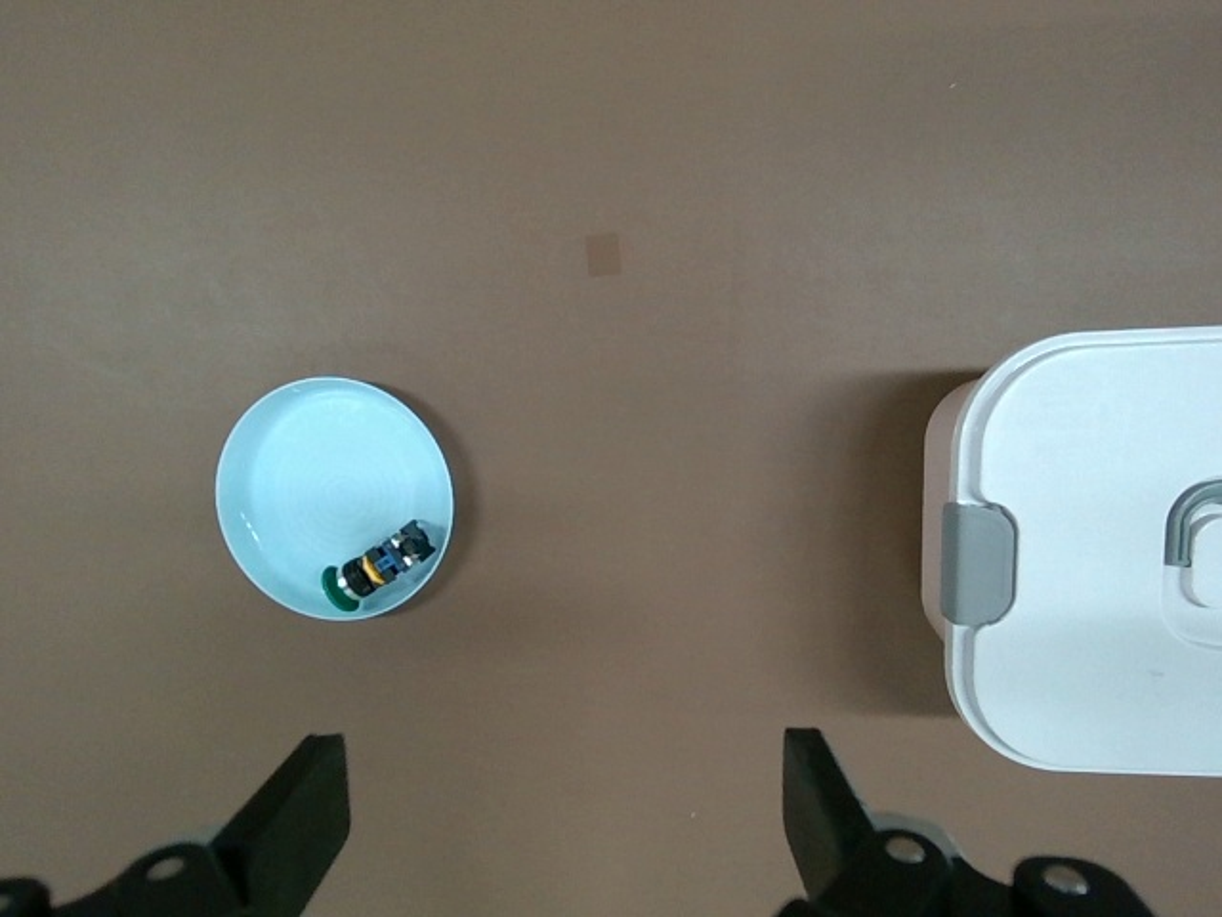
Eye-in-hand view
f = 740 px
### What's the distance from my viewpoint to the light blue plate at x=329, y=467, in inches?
22.3 in.

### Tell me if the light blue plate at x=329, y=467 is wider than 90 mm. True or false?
True.

